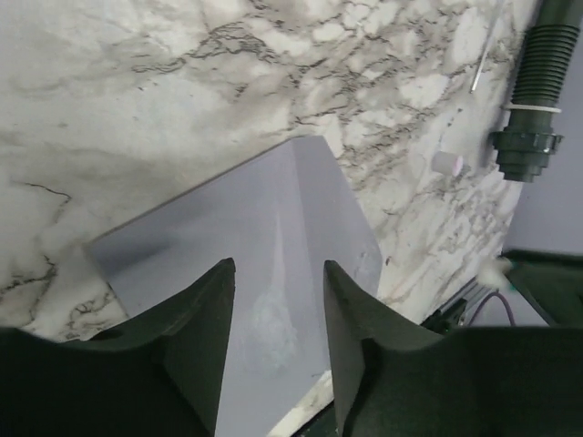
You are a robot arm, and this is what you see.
(1) Which of the spot at pixel (428, 241) and the spot at pixel (209, 141) is at the greater distance from the camera?
Solution: The spot at pixel (428, 241).
(2) quick q: the spot at pixel (459, 31) under 50 centimetres from the cam? Return a boolean.
Solution: True
(3) Distance, the spot at pixel (199, 252) to the spot at pixel (428, 241), in cm? No need to be exact. Write numbers in words.
Solution: Twenty-nine centimetres.
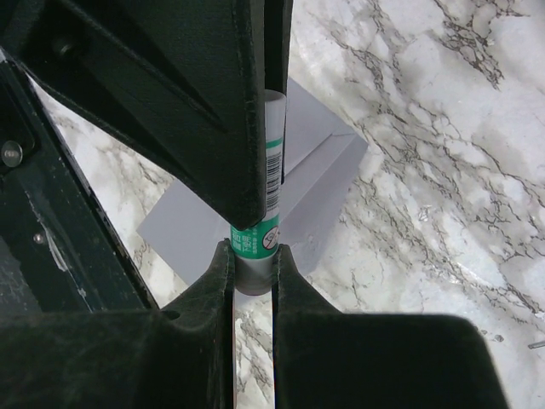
(4) Which of the spot at pixel (314, 68) and the spot at pixel (212, 84) is at the greater distance from the camera?
Solution: The spot at pixel (314, 68).
(5) quick q: the spot at pixel (289, 94) under 20 centimetres from the cam? Return a boolean.
Solution: False
(6) Distance, the spot at pixel (66, 48) to the spot at pixel (259, 218), in cm? No need to be exact. Write numbers in words.
Solution: Seven centimetres.
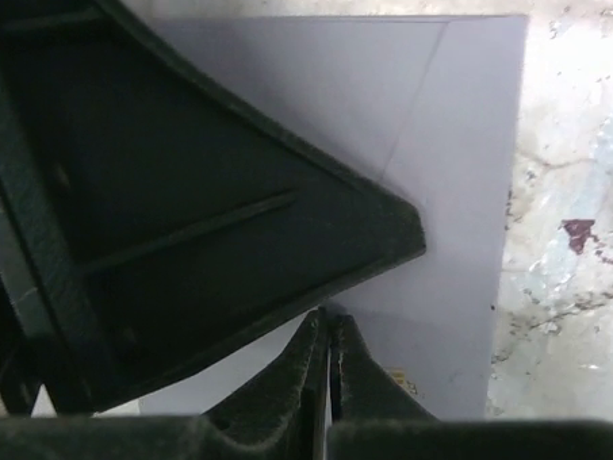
(7) Which of the spot at pixel (167, 402) and the spot at pixel (441, 180) is at the greater distance from the camera?
Solution: The spot at pixel (167, 402).
(8) quick q: the spot at pixel (420, 229) under 9.8 centimetres from the cam? Return a boolean.
Solution: False
(9) Distance, the spot at pixel (167, 402) to the spot at pixel (441, 180), in cm? No need to be exact. Write numbers in words.
Solution: Eleven centimetres.
